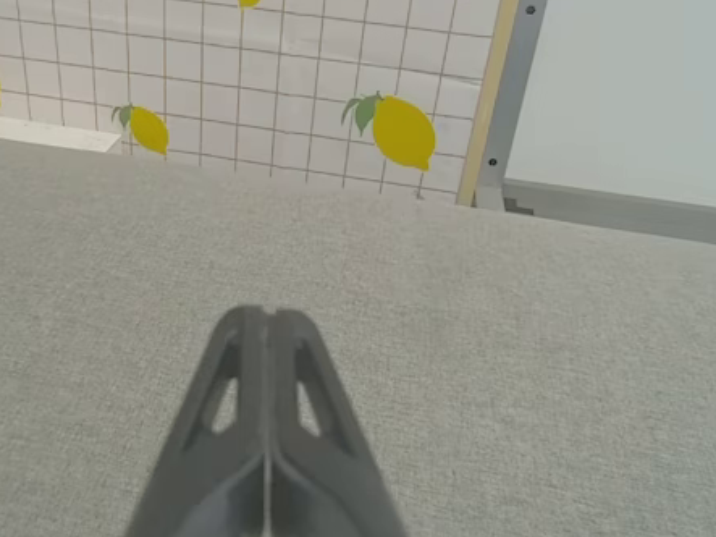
Give the depth of the spot at x=325, y=139 relative to the camera. I need it in centimetres. Answer: Approximately 101.4 centimeters.
Give the depth of the spot at x=652, y=93 relative to the camera. I need it in centimetres. Answer: Approximately 111.4 centimeters.
Give the depth of the spot at x=653, y=204 relative to the camera. I need it in centimetres. Answer: Approximately 120.3 centimeters.
Give the depth of the spot at x=561, y=75 relative to the camera. I need it in centimetres. Answer: Approximately 111.0 centimeters.
Give the depth of the spot at x=178, y=123 relative to the camera. I need it in centimetres. Answer: Approximately 101.8 centimeters.
Give the depth of the spot at x=532, y=497 relative to the camera. I need it in centimetres. Answer: Approximately 31.0 centimeters.
Estimate the real-world distance between the spot at x=325, y=139 and the spot at x=652, y=309. I need it in centimetres. Answer: Approximately 63.6 centimeters.
If I'm looking through this camera, how far away is the spot at x=652, y=309? I need it in centimetres. Answer: Approximately 43.6 centimeters.
